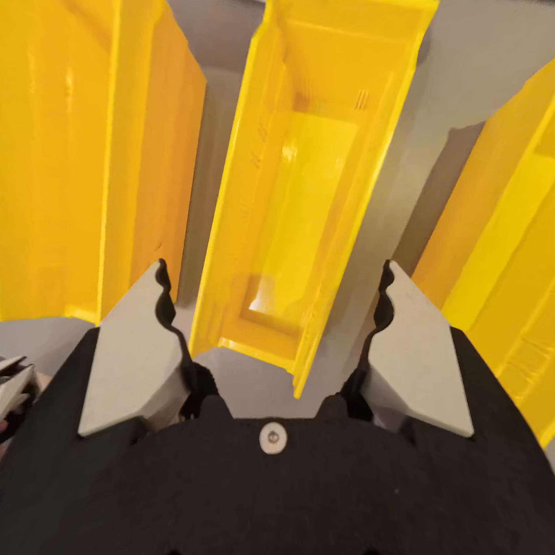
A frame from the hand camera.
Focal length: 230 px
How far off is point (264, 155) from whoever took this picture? About 22.0 cm
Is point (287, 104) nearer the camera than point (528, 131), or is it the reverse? Point (528, 131)
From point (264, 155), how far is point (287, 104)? About 6.3 cm
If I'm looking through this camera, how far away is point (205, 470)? About 4.5 cm
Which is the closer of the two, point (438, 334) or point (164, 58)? Point (438, 334)
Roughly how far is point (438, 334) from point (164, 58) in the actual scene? About 26.2 cm
